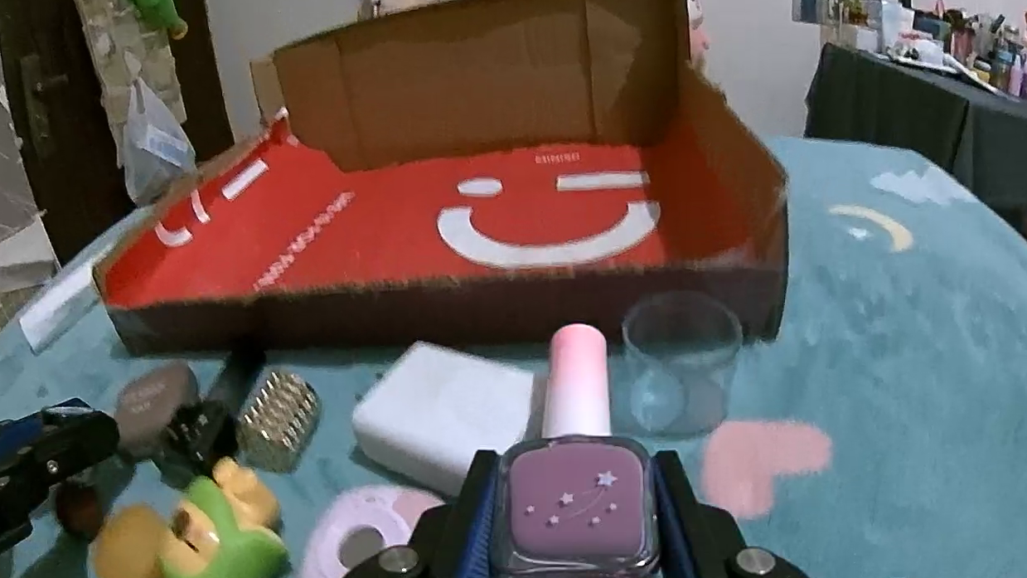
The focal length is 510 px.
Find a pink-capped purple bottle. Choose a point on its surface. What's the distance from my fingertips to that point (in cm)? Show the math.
Where the fingertips would meet: at (578, 476), depth ≈ 12.9 cm
Pink-capped purple bottle: at (574, 512), depth ≈ 10.0 cm
Forward = object depth - fingertip depth = 10.0 - 12.9 = -2.9 cm
Right of the fingertips ≈ -0.1 cm
Down from the fingertips ≈ -0.1 cm
Distance = √(forward² + right² + down²) = √((-2.9)² + (-0.1)² + (-0.1)²) = 2.9 cm
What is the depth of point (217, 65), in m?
1.176
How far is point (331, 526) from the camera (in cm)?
12.1
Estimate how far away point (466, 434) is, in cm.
14.5
